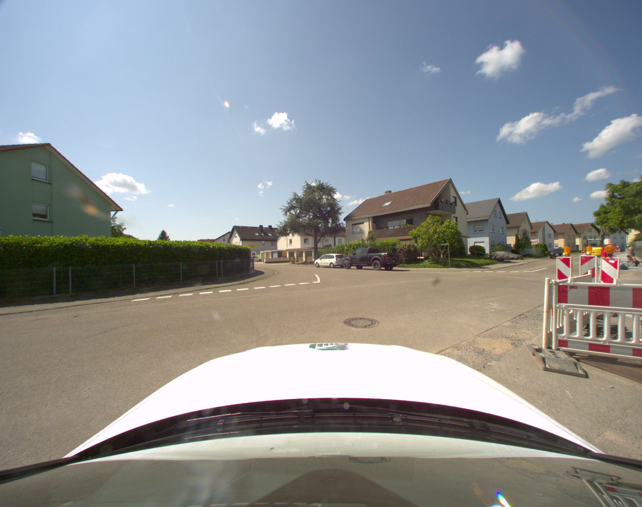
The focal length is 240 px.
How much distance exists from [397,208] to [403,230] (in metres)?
3.21

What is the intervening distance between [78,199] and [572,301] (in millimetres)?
28622

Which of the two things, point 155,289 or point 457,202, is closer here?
point 155,289

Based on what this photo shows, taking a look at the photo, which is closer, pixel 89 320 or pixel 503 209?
pixel 89 320

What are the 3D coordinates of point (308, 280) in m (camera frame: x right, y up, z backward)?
(-0.94, -1.56, -13.27)

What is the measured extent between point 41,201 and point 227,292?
18.0 meters

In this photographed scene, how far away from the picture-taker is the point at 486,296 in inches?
295

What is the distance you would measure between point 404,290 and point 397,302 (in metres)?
1.99

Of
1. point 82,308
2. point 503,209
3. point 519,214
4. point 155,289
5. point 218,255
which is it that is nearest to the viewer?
point 82,308

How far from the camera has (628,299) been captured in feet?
10.1

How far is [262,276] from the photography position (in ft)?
59.2

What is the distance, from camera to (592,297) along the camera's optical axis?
321 cm

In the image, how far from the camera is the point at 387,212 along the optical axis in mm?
31405

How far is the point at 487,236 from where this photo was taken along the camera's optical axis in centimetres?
4034

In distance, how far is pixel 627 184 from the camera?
24.5 meters

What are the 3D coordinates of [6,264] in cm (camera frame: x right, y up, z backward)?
(-1193, -44, -899)

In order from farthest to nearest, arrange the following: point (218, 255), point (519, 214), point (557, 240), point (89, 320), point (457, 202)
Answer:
point (557, 240)
point (519, 214)
point (457, 202)
point (218, 255)
point (89, 320)

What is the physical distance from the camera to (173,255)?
43.5 ft

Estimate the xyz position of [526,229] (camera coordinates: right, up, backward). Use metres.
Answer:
(44.08, 4.78, -52.56)

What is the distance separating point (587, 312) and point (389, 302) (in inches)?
161

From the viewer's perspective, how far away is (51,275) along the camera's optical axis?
955 centimetres

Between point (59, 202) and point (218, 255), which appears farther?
point (59, 202)

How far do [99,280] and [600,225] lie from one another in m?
40.2
